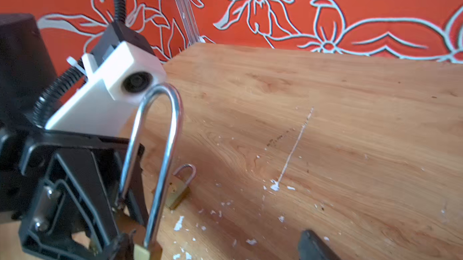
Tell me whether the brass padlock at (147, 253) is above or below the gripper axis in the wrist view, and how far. 0.023 m down.
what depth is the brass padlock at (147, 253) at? 0.114 m.
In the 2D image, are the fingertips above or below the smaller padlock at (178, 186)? Below.
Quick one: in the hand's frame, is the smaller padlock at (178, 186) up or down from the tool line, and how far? 0.157 m down.
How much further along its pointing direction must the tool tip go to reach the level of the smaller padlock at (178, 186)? 0.195 m.
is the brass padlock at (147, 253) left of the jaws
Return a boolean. True
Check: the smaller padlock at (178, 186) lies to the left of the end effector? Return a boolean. True
